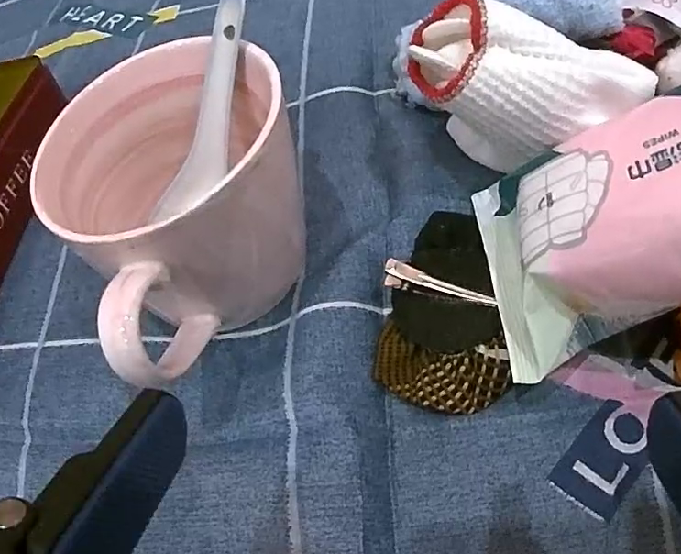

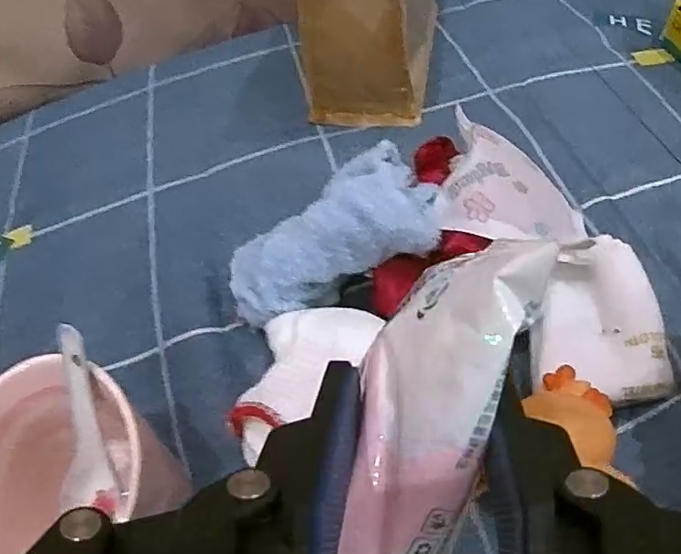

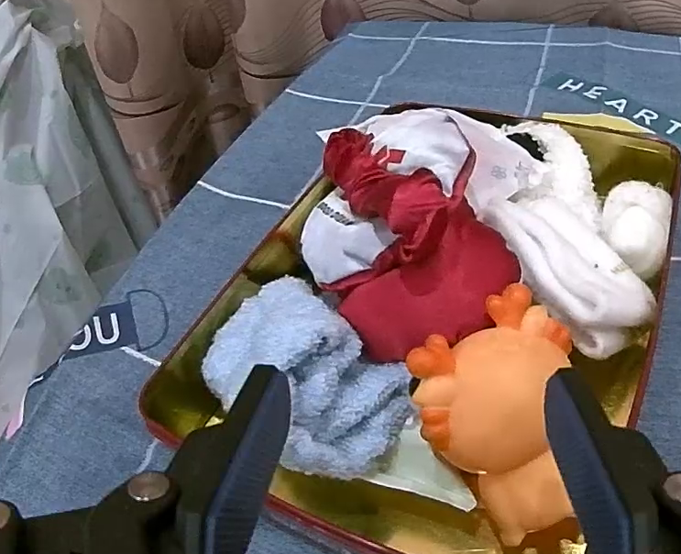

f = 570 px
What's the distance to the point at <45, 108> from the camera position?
60.7 cm.
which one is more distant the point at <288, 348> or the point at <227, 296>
The point at <227, 296>.
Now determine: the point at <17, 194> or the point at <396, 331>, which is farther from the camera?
The point at <17, 194>.
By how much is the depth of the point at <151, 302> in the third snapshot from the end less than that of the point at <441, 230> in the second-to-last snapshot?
5.2 cm.
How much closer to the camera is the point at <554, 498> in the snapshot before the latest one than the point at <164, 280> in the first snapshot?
9.1 cm.
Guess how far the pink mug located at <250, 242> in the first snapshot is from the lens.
18.2 cm.
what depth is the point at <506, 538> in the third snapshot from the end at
15.8 cm.
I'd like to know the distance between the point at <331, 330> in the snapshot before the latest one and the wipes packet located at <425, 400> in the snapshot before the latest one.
15.1 cm.
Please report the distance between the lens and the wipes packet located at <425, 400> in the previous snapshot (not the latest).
10.2 cm.
